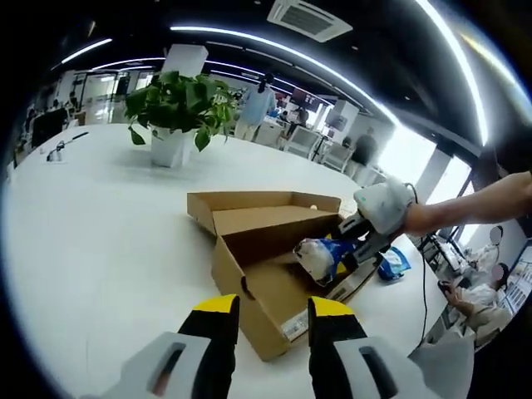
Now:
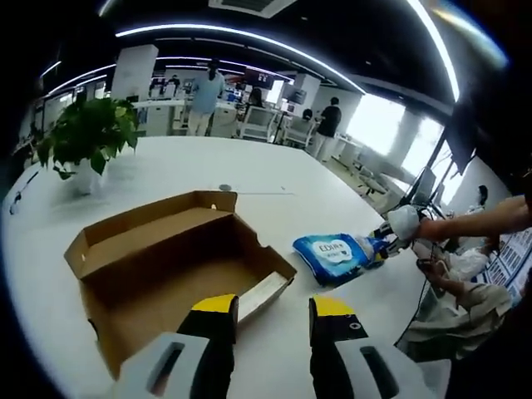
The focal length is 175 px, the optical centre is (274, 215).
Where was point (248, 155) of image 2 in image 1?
[309, 172]
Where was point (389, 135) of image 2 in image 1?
[418, 171]
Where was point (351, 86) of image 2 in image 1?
[387, 118]
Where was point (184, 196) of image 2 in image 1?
[284, 193]
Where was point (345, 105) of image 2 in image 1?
[379, 136]
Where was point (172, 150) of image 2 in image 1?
[244, 152]
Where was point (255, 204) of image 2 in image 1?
hidden
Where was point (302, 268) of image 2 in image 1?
hidden
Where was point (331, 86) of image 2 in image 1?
[368, 115]
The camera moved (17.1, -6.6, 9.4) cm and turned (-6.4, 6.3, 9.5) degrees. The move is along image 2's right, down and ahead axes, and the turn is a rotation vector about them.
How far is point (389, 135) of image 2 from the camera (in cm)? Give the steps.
Same point in image 1: (418, 171)
Lens distortion: too large to triangulate
Estimated depth ≈ 334.9 cm
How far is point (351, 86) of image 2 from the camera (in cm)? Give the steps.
Same point in image 1: (387, 118)
Lens distortion: too large to triangulate
Estimated depth ≈ 370.1 cm
